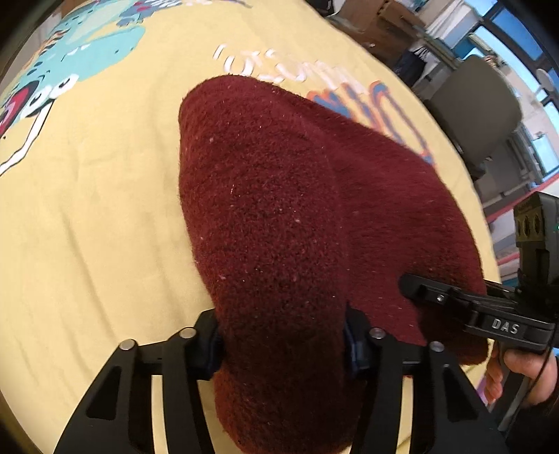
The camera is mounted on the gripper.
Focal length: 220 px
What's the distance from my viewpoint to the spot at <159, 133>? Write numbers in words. Sixteen centimetres.
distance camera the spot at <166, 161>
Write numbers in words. Sixteen centimetres.
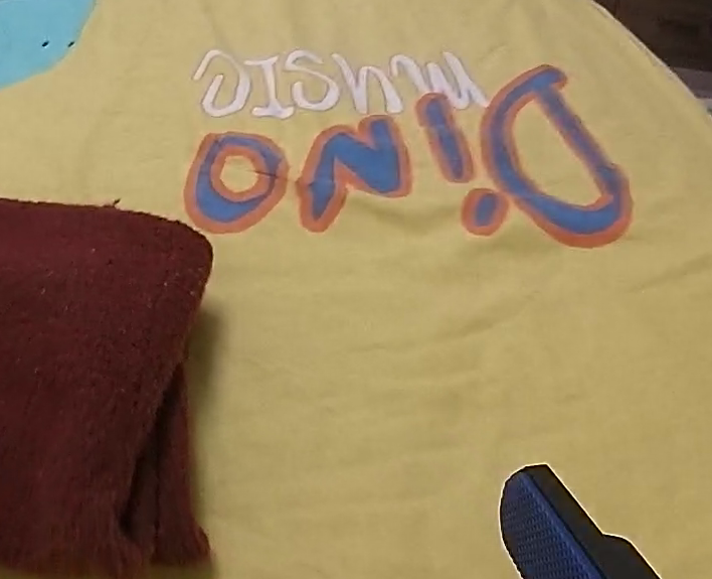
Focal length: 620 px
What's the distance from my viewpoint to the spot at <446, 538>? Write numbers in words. Thirty centimetres.
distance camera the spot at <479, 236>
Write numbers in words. Forty-three centimetres.
